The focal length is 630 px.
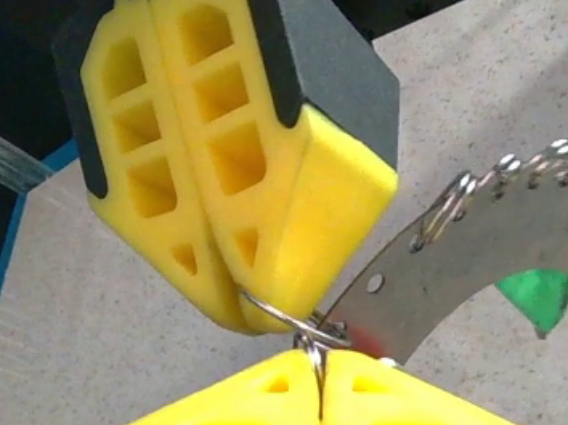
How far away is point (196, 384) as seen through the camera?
1.524 feet

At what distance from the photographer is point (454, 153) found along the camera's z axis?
41.6cm

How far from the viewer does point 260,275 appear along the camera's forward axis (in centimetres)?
10.5

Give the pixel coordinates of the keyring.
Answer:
(493, 241)

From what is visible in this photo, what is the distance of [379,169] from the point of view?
0.378 ft

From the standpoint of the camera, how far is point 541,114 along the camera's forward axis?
1.267 ft

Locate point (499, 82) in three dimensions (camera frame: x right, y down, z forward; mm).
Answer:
(149, -90, 419)

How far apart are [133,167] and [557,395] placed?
26.6 cm

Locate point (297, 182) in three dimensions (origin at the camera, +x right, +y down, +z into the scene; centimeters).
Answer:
(0.2, -0.5, 10.0)

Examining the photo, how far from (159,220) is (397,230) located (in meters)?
0.318

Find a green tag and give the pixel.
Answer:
(538, 297)

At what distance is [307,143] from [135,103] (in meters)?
0.036

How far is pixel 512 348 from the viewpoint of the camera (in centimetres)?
33.0

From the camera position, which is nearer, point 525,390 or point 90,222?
point 525,390

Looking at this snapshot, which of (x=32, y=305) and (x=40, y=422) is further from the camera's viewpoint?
(x=32, y=305)

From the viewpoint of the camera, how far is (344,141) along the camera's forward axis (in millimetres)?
105

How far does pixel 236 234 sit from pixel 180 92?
27 millimetres

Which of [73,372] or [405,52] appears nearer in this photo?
[405,52]

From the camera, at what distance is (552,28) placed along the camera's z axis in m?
0.412
